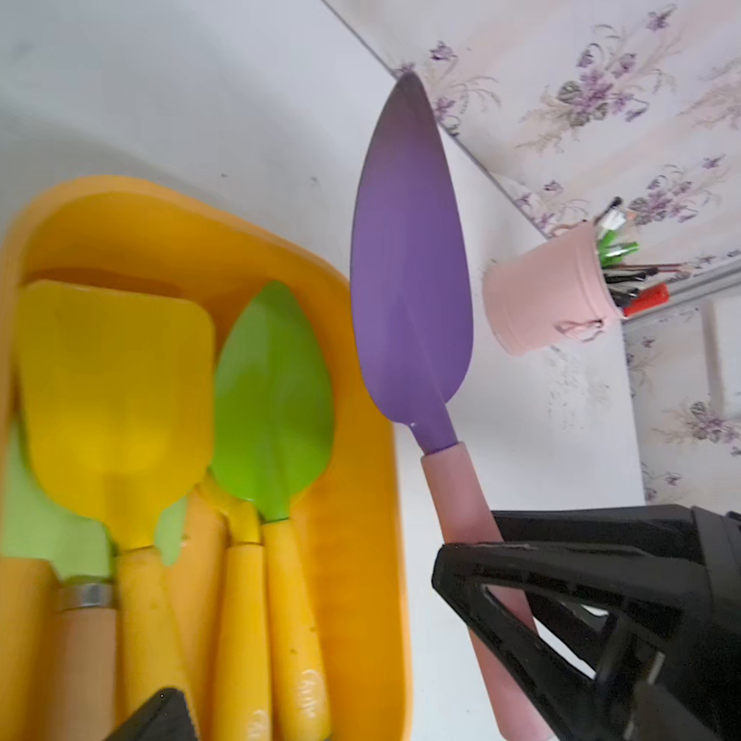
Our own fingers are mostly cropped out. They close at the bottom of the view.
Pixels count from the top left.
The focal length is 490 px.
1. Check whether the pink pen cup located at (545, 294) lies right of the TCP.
yes
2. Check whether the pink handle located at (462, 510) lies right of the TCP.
yes
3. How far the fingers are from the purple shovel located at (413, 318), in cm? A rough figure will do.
Around 11 cm to the purple shovel located at (413, 318).
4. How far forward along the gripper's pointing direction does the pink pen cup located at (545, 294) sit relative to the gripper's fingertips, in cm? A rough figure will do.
40 cm ahead.
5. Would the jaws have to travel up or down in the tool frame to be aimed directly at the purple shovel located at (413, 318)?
For pointing at the purple shovel located at (413, 318), the required vertical shift in the tool frame is up.
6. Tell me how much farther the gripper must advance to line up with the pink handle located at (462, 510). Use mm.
It's 77 mm.
